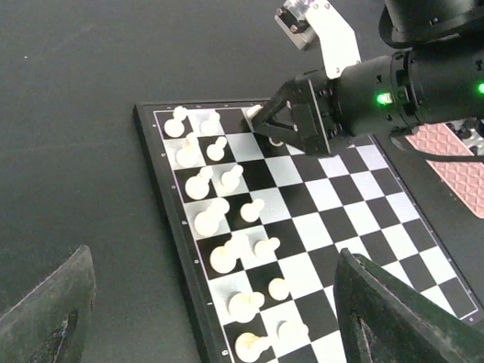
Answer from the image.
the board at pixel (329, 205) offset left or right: 10.7 centimeters to the right
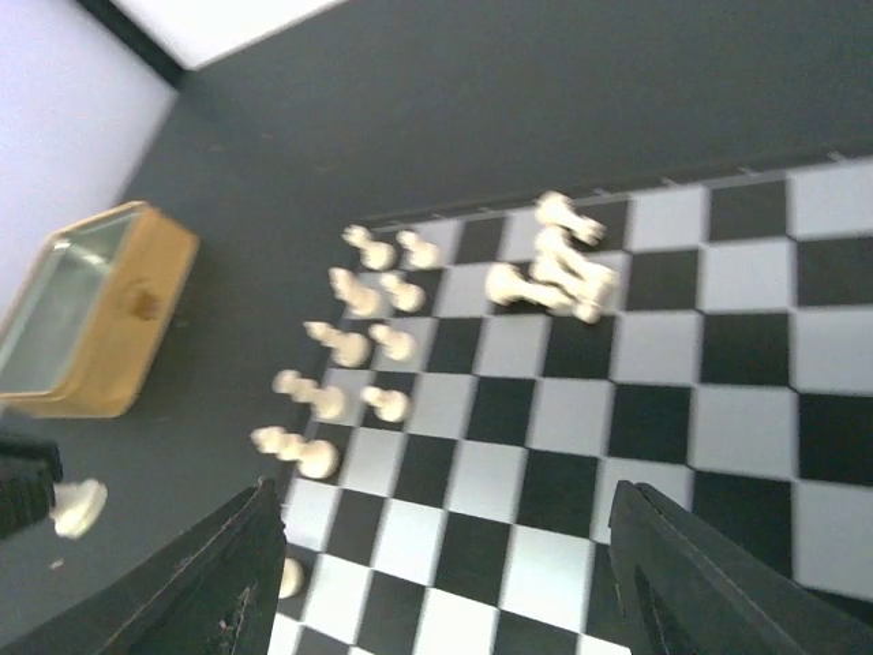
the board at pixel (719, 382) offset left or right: 10.3 centimeters to the right
